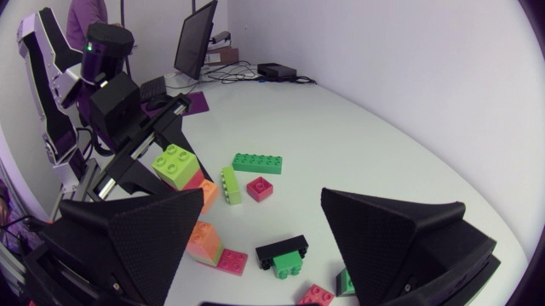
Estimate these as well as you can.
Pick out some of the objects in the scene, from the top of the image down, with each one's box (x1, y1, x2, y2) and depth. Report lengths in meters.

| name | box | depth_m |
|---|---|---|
| computer monitor | [174, 0, 217, 80] | 0.811 |
| brown cardboard box | [204, 46, 238, 65] | 1.985 |
| black keyboard | [140, 76, 166, 103] | 0.862 |
| purple mouse pad | [141, 92, 209, 117] | 0.678 |
| black computer mouse | [146, 94, 170, 111] | 0.660 |
| lime green toy block | [152, 144, 199, 190] | 0.151 |
| green toy block | [232, 153, 283, 174] | 0.369 |
| green toy block | [221, 167, 242, 205] | 0.292 |
| red toy block | [182, 168, 204, 190] | 0.176 |
| red toy block | [247, 177, 273, 202] | 0.311 |
| orange toy block | [186, 221, 221, 261] | 0.177 |
| red toy block | [202, 248, 248, 276] | 0.210 |
| green toy block | [272, 251, 302, 280] | 0.192 |
| green toy block | [336, 268, 355, 297] | 0.156 |
| red toy block | [297, 284, 335, 306] | 0.162 |

